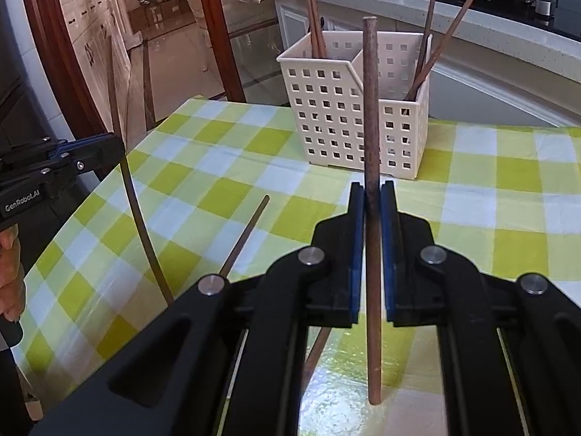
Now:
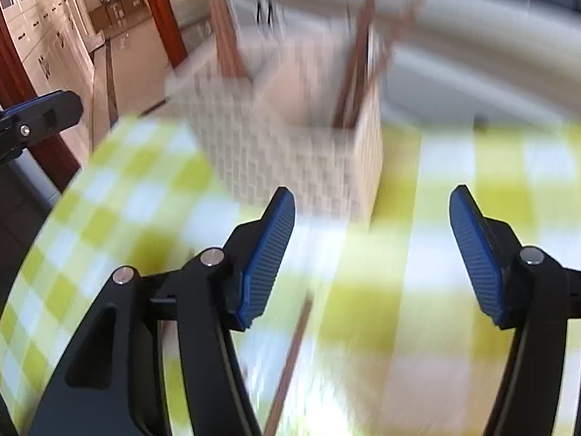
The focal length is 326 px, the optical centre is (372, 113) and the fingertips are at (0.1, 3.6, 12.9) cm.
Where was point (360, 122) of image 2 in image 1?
[418, 100]
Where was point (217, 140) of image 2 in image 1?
[306, 108]
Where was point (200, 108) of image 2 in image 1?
[296, 80]
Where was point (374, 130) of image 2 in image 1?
[424, 110]
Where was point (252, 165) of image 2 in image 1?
[333, 129]
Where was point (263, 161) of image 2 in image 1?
[344, 121]
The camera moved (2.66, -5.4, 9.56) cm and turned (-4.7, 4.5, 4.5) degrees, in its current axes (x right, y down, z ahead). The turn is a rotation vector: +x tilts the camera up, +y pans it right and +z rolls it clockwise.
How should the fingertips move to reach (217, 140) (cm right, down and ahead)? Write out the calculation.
Same point in image 1: (306, 108)
Lens distortion: too large to triangulate
Depth by eye ~ 23.1 cm
Right of the camera ~ -12.0 cm
Down from the camera ~ 2.1 cm
Offset = (right, down, depth) - fingertips = (-12.0, 2.1, 23.1) - (0.1, 3.6, 12.9) = (-12.1, -1.5, 10.2) cm
Is that point where the fingertips would close? no
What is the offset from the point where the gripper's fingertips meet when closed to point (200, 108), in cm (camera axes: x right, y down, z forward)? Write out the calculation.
Same point in image 1: (296, 80)
Lens distortion: too large to triangulate
Depth by eye ~ 21.0 cm
Right of the camera ~ -12.4 cm
Down from the camera ~ -0.3 cm
Offset = (right, down, depth) - fingertips = (-12.4, -0.3, 21.0) - (0.1, 3.6, 12.9) = (-12.5, -3.9, 8.1) cm
Is that point where the fingertips would close? no
